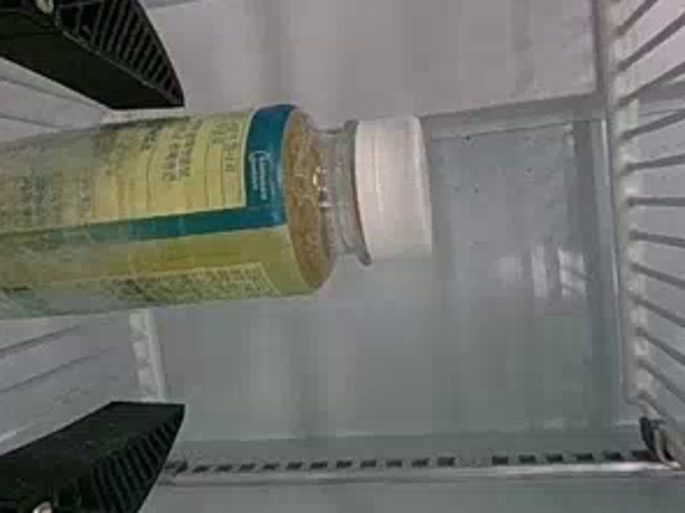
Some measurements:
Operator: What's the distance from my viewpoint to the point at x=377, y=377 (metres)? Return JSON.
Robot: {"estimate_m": 0.314}
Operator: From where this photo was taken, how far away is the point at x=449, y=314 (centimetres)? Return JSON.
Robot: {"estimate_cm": 29.8}
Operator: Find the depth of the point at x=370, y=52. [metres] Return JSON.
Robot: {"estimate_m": 0.277}
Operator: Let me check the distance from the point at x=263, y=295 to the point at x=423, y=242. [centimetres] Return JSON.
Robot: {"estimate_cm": 4.8}
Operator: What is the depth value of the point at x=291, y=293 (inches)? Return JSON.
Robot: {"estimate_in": 5.6}
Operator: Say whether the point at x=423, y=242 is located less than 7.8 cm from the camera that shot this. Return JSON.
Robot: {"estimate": false}
